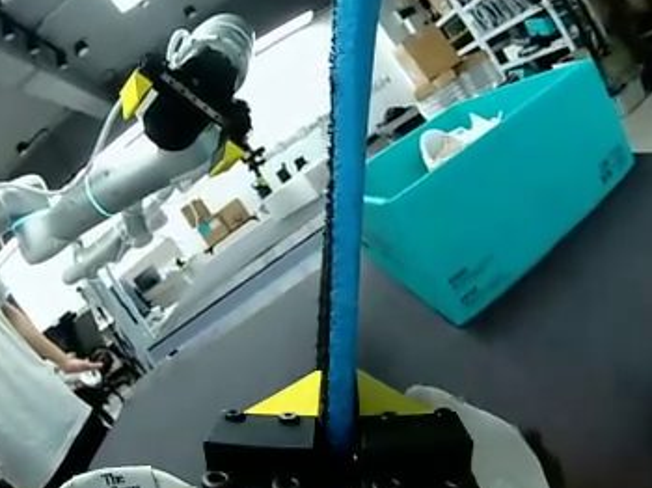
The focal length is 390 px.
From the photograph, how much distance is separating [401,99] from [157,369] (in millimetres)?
4452

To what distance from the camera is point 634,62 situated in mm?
2147

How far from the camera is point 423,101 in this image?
101.92 inches

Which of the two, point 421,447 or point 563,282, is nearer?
point 421,447

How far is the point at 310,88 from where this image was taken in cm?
447.5

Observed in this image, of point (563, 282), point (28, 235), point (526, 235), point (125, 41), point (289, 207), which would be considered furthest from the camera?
point (125, 41)

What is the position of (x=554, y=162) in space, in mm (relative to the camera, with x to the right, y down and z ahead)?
(222, -78, 329)

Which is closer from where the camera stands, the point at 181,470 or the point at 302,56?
the point at 181,470

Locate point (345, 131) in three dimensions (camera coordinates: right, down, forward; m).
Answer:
(0.004, -0.021, 0.070)

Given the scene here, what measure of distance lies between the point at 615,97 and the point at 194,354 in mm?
3126

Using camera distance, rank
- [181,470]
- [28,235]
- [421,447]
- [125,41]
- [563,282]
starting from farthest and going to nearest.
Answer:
[125,41] > [28,235] > [181,470] > [563,282] > [421,447]

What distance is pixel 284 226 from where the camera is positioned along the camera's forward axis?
1765 mm

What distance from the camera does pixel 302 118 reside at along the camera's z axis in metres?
4.491

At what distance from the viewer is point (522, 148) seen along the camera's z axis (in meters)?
0.321

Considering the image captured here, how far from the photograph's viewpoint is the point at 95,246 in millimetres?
1721

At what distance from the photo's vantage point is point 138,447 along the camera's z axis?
52.6 cm

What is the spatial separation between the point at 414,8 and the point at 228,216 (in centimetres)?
362.8

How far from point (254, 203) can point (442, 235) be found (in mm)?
4358

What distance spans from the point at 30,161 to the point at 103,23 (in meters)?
2.273

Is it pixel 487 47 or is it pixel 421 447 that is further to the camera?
pixel 487 47

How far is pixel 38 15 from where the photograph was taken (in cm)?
222.5

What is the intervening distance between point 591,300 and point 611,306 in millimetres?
22

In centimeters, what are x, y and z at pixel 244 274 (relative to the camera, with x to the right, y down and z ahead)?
(-28.2, 10.8, 134.3)
